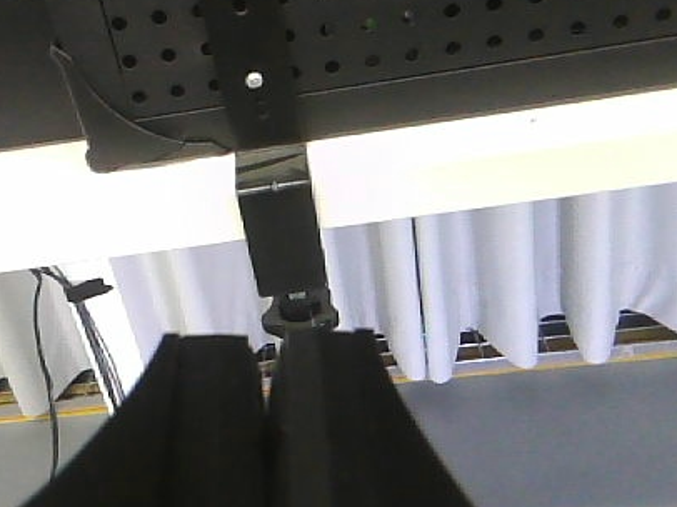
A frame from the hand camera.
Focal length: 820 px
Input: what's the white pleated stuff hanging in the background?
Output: a white curtain
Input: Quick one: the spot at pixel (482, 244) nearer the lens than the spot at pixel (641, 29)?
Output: No
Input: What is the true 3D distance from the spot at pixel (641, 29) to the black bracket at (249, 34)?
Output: Approximately 15.4cm
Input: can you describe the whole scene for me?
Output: a black panel full of round holes runs across the top, with a dark vertical strip coming down from it past a bright white band. dark, blurry gripper parts fill the bottom middle. behind them are white pleated fabric, some black cables on the left and a gray floor with a yellow line along its far edge.
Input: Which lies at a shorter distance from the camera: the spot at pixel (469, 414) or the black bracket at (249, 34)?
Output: The black bracket at (249, 34)
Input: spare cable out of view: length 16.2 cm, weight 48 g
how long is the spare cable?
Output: the spare cable is 16.2 cm long.
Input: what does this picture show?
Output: a close-up from a gripper's camera of a black perforated panel and dark bracket parts in front of a white surface, with white fabric and a gray floor behind.
